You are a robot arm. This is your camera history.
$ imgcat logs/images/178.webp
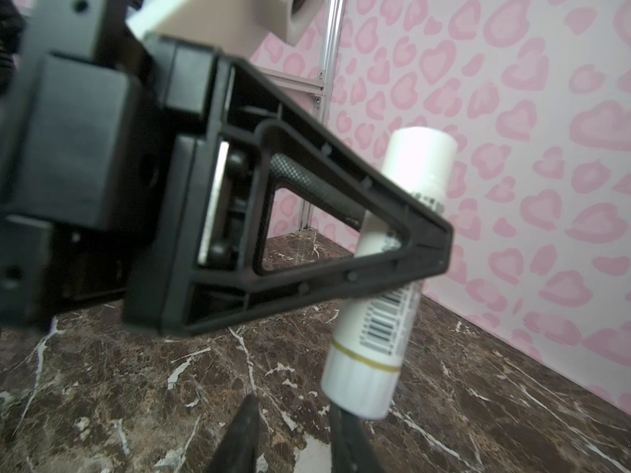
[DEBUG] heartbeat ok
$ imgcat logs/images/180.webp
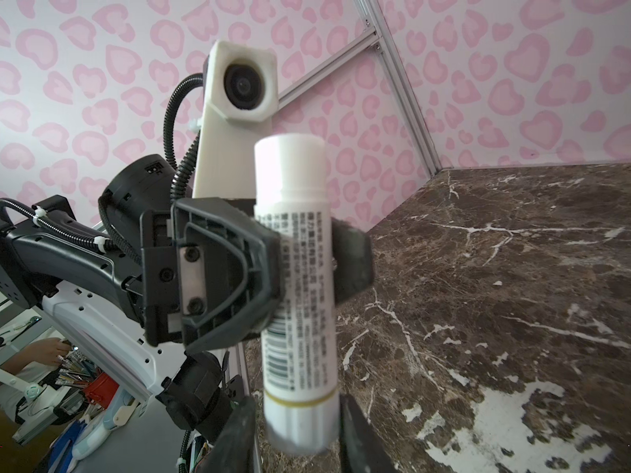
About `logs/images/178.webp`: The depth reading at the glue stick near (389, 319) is 8.6 centimetres.
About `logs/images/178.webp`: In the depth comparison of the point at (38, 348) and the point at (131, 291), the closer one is the point at (131, 291).
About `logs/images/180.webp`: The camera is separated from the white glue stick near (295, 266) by 7.7 centimetres.
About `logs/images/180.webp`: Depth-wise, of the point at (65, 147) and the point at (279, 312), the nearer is the point at (279, 312).
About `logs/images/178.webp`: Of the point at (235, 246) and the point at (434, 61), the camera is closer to the point at (235, 246).
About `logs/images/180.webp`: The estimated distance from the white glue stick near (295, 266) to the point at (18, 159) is 78.6 centimetres.
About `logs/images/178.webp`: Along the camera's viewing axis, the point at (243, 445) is 6.6 centimetres out.
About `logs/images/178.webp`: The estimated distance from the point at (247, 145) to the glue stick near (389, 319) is 6.4 centimetres.
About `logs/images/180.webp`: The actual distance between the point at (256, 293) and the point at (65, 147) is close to 74.0 centimetres.
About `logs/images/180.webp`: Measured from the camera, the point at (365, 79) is 75.0 centimetres away.
